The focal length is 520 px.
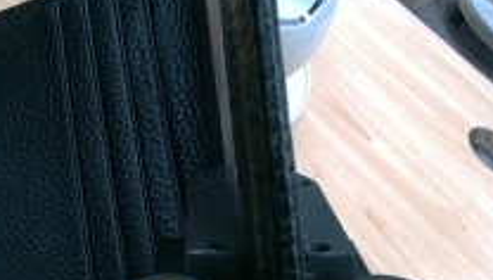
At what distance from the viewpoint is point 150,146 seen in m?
0.151

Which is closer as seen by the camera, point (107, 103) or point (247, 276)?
point (247, 276)

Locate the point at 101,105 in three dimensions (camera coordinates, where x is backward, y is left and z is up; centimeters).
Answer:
(-15.7, 4.5, 1.1)

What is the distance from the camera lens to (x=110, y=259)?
0.146m

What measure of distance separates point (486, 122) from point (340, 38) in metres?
0.137

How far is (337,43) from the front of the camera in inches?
16.85

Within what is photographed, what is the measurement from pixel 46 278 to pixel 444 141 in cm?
32.5

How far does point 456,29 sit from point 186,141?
1878 mm

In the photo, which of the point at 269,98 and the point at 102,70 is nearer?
the point at 269,98

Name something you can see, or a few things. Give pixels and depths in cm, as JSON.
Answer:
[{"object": "wallet", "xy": [48, 164], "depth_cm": 15.7}]

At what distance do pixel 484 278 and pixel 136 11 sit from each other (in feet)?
0.885

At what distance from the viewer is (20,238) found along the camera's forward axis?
0.155 metres

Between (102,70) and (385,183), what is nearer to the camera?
(102,70)

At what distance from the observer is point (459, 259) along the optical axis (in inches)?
12.68

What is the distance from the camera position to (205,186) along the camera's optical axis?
0.370ft

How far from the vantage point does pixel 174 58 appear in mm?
157

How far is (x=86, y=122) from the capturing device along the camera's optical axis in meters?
0.156

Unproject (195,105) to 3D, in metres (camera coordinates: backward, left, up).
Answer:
(-0.154, 0.016, 0.010)
